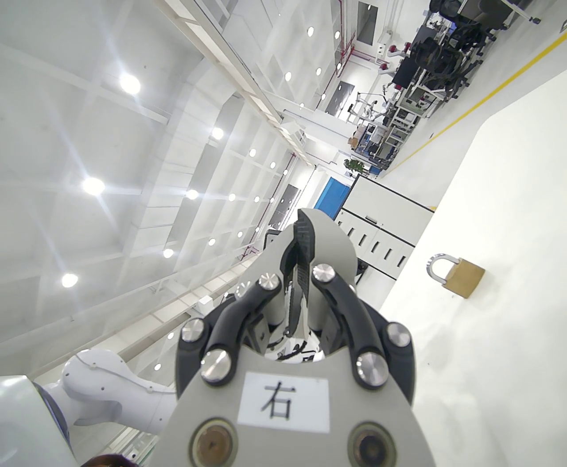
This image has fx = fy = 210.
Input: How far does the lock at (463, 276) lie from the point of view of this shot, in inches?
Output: Looks like 10.0 inches.
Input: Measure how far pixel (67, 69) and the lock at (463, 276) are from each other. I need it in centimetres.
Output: About 393.5 centimetres.
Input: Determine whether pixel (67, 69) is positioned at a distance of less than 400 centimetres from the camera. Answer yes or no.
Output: yes
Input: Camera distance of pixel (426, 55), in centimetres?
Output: Approximately 350.0 centimetres.
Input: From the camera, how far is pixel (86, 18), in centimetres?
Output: Maybe 211.6 centimetres.
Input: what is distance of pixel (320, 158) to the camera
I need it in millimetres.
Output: 6754 millimetres, roughly.
